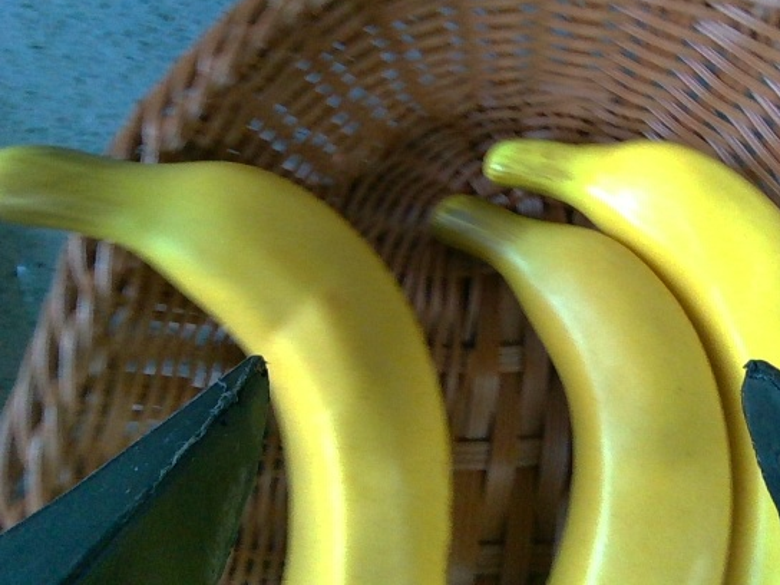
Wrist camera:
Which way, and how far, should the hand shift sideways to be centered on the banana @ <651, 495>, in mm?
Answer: Roughly 38 millimeters to the right for the banana @ <651, 495>.
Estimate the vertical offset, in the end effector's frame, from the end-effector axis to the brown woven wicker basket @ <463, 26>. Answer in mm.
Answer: The gripper's vertical error to the brown woven wicker basket @ <463, 26>, expressed in its own frame, is 42 millimeters up.
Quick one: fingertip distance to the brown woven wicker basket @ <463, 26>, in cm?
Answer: My estimate: 11.2 centimeters.
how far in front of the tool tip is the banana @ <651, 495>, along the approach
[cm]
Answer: Roughly 1.1 centimeters ahead of the tips.
